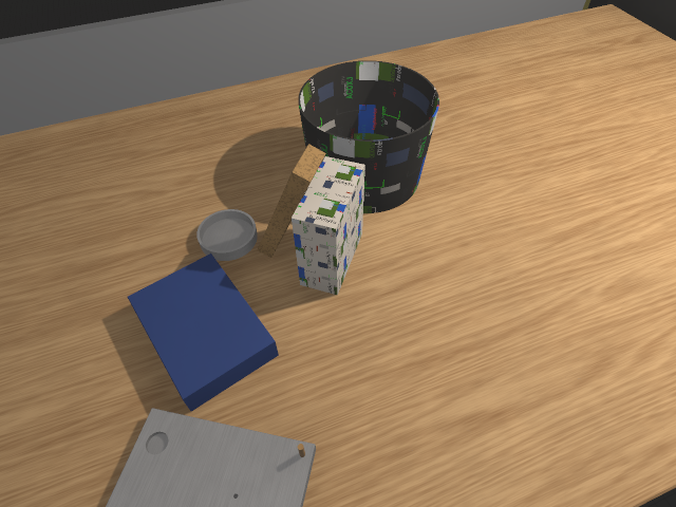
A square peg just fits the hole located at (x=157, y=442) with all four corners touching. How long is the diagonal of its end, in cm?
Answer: 2.1
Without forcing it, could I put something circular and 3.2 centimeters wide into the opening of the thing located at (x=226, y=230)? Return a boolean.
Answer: true
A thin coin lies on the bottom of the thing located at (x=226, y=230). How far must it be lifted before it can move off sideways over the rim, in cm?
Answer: 1.4
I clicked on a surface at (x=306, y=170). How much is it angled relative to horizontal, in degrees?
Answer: 23
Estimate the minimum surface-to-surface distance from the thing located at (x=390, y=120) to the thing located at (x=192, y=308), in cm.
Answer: 17.7
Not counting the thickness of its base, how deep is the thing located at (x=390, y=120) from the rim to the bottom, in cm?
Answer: 12.5
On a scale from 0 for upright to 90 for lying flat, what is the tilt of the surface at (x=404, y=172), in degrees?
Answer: 4
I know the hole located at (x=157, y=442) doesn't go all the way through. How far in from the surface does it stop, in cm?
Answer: 0.5
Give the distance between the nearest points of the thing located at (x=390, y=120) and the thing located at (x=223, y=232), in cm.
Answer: 10.3
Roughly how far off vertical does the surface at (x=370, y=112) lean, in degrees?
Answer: 4
